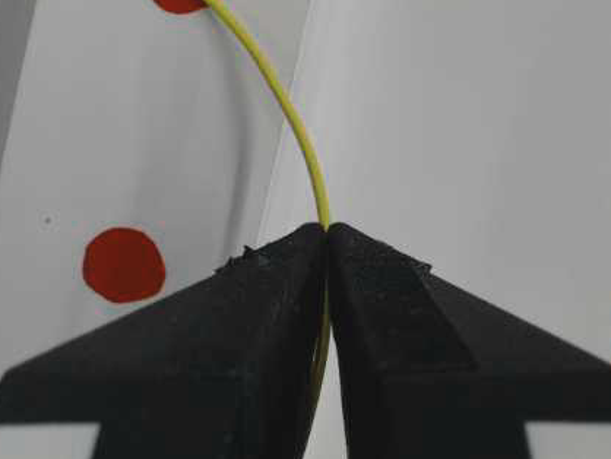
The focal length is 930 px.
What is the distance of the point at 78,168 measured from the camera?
0.188 metres

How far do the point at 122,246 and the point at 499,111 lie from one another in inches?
3.62

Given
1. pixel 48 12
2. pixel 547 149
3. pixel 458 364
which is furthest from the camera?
pixel 547 149

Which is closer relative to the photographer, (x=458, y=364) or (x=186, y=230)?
(x=458, y=364)

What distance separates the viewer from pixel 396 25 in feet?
0.697

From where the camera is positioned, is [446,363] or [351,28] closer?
[446,363]

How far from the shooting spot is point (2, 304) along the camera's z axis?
0.191 metres

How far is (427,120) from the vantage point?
0.706 feet

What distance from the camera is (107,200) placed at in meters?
0.189

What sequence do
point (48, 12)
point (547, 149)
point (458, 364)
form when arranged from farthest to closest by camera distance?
point (547, 149) → point (48, 12) → point (458, 364)

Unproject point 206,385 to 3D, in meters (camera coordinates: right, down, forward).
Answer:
(-0.008, 0.012, 0.074)

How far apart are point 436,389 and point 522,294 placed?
0.497 feet

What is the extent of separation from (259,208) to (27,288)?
0.050 meters

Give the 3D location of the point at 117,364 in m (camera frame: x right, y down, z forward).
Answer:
(-0.016, 0.011, 0.079)

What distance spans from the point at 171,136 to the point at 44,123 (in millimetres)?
26

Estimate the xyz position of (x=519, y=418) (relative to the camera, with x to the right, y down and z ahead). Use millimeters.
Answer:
(16, 14, 71)

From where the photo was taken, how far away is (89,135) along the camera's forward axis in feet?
0.614

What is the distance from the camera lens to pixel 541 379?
75 millimetres

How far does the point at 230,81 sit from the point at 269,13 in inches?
0.61

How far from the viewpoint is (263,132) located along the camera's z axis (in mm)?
188

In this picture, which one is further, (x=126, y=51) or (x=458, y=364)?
(x=126, y=51)

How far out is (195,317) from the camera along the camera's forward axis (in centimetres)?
9.7
